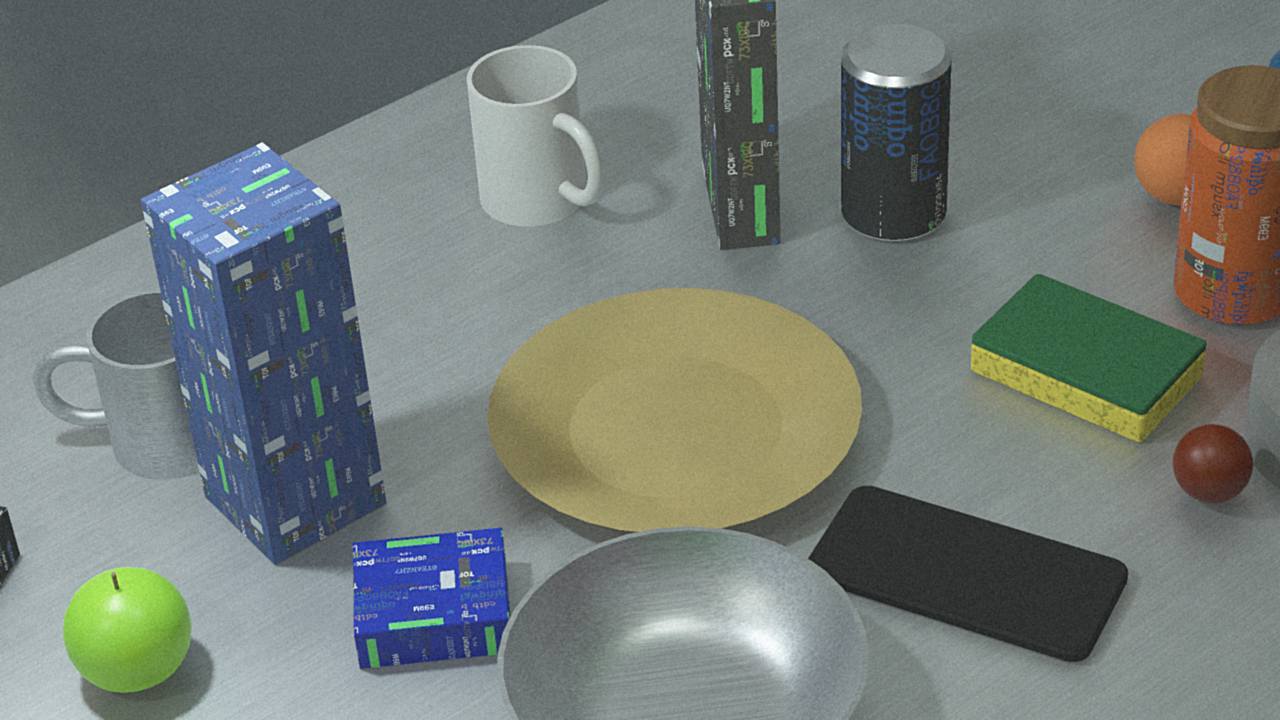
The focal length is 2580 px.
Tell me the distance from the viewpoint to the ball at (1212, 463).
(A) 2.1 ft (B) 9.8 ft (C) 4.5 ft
(C) 4.5 ft

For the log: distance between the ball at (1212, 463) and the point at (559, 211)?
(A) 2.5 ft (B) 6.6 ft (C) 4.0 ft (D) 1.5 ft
(D) 1.5 ft

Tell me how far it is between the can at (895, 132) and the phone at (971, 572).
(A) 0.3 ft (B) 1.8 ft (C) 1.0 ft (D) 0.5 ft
(C) 1.0 ft

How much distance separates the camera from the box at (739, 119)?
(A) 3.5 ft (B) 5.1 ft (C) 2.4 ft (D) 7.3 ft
(B) 5.1 ft

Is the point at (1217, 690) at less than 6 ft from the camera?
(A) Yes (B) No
(A) Yes

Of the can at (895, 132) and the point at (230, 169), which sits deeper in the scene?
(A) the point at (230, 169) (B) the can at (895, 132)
(B) the can at (895, 132)

